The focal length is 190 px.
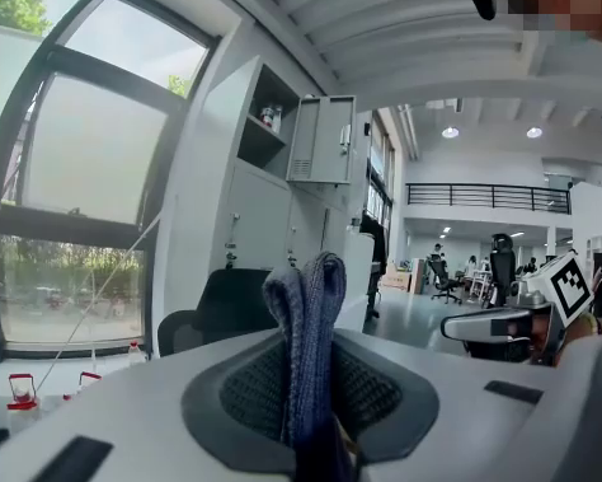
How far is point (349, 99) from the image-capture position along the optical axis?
728 mm

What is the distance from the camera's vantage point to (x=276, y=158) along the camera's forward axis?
85.0 cm

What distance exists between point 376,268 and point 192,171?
85.10 inches

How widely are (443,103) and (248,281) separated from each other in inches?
264.55

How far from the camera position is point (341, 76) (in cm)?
166.7

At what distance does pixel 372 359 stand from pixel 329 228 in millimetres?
1049

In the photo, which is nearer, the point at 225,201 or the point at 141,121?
the point at 225,201

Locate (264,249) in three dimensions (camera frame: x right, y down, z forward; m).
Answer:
(-0.135, 0.033, 0.712)

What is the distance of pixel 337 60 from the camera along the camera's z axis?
4.787 ft

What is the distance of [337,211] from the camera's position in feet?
3.834

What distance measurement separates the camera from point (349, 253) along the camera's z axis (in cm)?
129.4

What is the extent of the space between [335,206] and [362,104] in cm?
143.6

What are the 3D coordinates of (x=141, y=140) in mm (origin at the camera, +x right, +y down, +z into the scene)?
(-953, -590, 879)

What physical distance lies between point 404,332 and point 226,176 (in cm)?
258.7

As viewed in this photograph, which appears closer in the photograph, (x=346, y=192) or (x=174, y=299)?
(x=174, y=299)

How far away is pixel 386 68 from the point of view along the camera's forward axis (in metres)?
1.422

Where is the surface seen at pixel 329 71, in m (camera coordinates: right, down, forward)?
(0.292, -1.746, 1.592)

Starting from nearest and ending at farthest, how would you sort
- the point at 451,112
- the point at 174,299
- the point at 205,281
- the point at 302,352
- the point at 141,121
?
the point at 302,352
the point at 205,281
the point at 174,299
the point at 141,121
the point at 451,112

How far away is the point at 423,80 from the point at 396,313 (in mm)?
3126

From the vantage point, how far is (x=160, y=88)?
825 mm

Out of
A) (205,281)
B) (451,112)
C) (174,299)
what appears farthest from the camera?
(451,112)

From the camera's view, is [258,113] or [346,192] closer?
[258,113]

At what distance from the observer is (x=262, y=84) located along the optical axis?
0.697 meters
